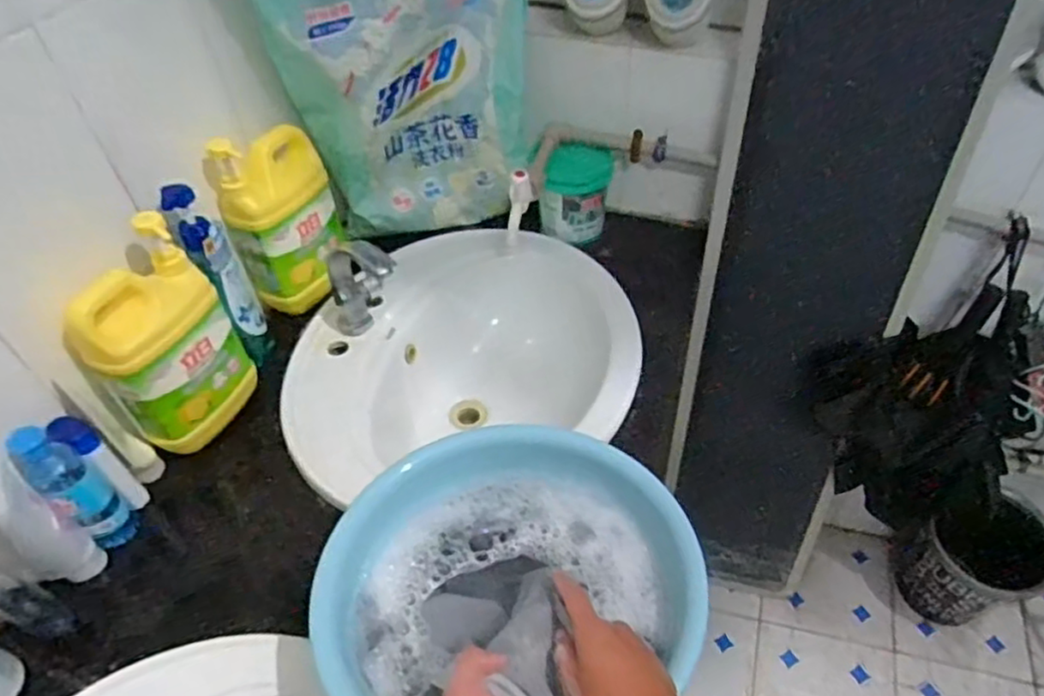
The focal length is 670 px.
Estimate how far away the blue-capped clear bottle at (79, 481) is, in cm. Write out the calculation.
Edge pixels: (10, 434), (134, 536)
Real size ≈ 16.2 cm
Size in the image = √((134 - 10)² + (536 - 434)²) = 161 px
Depth = focal length · real size / size in the image = 670 · 16.2 / 161 = 67.4 cm
